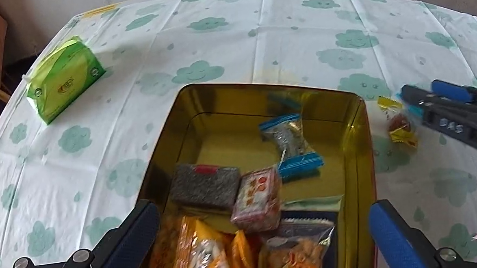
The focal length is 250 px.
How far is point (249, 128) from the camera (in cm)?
25.7
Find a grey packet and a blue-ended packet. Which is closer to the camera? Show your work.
Grey packet: at (203, 185), depth ~ 19.7 cm
Blue-ended packet: at (292, 145), depth ~ 22.1 cm
Depths: 19.7 < 22.1
Closer to the camera: grey packet
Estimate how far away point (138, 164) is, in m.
0.24
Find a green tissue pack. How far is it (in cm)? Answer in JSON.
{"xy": [64, 79], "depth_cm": 27.6}
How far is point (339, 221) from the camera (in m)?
0.20
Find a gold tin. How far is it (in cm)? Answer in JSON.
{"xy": [363, 162], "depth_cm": 20.0}
